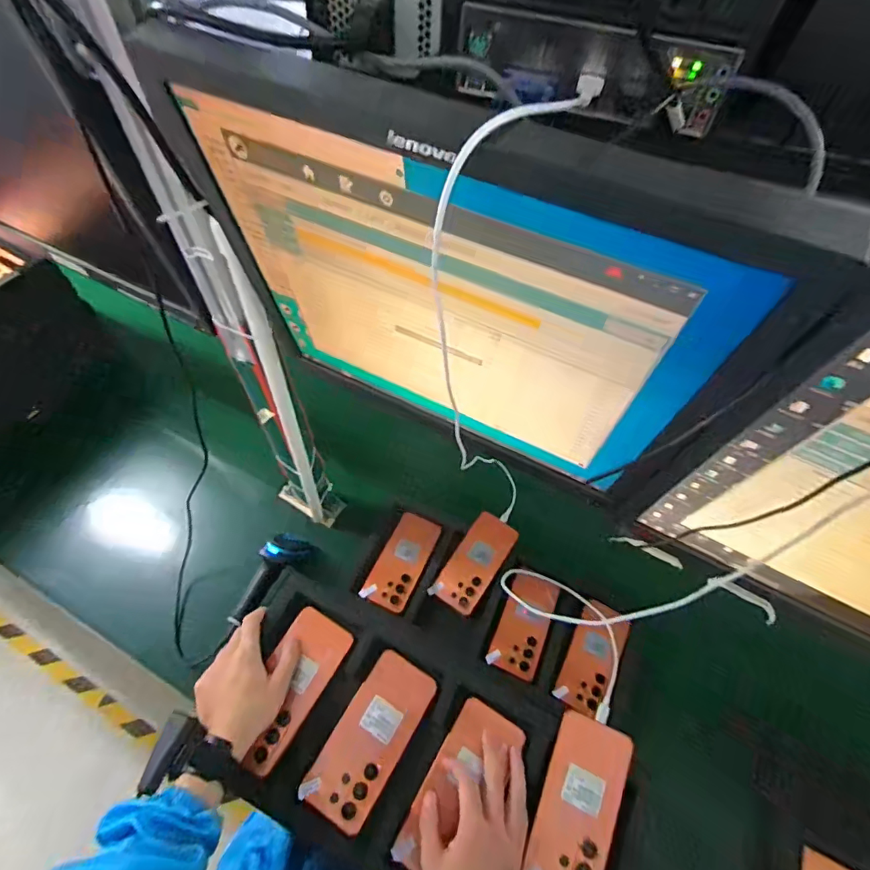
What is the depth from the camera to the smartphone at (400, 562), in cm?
84.3
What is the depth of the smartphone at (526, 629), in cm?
78.2
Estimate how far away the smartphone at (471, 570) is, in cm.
83.0
